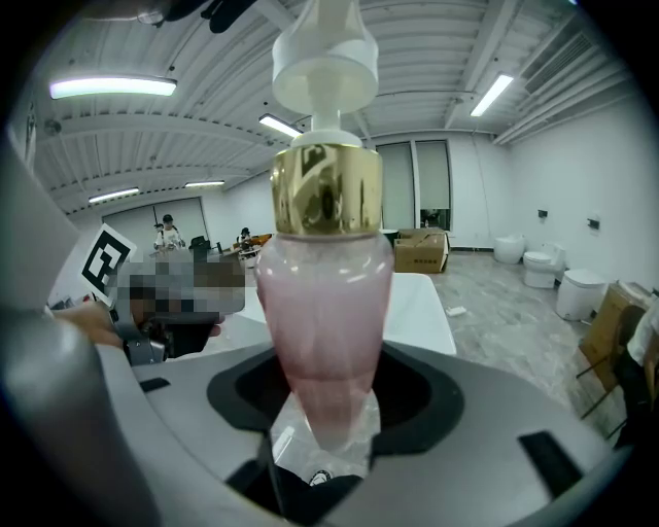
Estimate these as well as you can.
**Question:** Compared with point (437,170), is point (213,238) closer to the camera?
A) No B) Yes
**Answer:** A) No

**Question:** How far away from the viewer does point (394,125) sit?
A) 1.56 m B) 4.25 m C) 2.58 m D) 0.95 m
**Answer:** C) 2.58 m

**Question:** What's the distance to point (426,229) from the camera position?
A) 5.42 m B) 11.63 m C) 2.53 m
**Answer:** C) 2.53 m

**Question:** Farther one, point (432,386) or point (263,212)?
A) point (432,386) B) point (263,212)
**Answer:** B) point (263,212)

